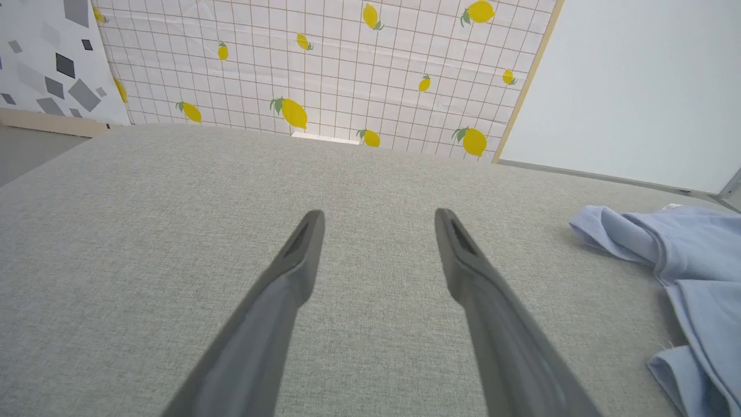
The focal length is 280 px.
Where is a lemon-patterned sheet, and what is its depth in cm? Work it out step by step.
Location: (325, 64)
Edges: (120, 81), (531, 81)
Span in pixels = 531 − 120 = 411 px
True span ≈ 121.2 cm
Distance from the camera = focal length × true span / span in pixels = 280 × 121.2 / 411 = 82.6 cm
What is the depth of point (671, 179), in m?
1.120
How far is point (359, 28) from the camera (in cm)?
73.2
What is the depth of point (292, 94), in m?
0.839
